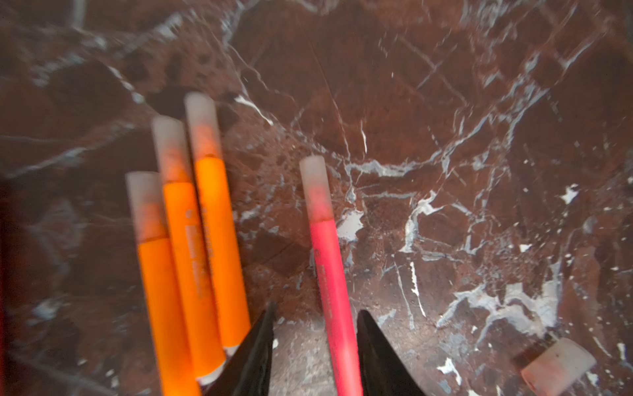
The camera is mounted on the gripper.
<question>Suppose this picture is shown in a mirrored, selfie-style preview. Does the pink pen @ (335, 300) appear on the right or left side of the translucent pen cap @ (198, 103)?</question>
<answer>left</answer>
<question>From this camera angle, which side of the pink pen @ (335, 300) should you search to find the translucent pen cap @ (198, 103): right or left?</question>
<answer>left</answer>
